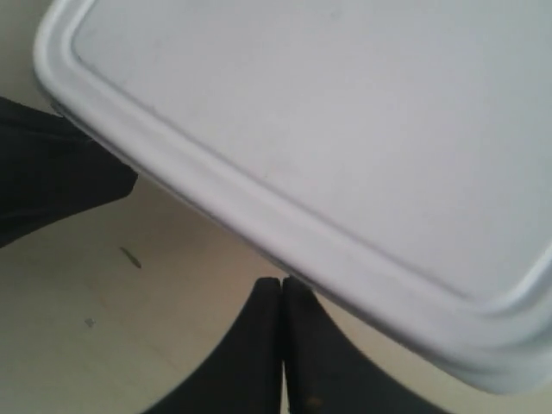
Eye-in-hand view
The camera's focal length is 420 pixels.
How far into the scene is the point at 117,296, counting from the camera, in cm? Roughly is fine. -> Looks like 18cm.
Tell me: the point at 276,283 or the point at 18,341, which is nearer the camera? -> The point at 276,283 is closer to the camera.
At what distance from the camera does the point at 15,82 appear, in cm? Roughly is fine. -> Maybe 23cm.
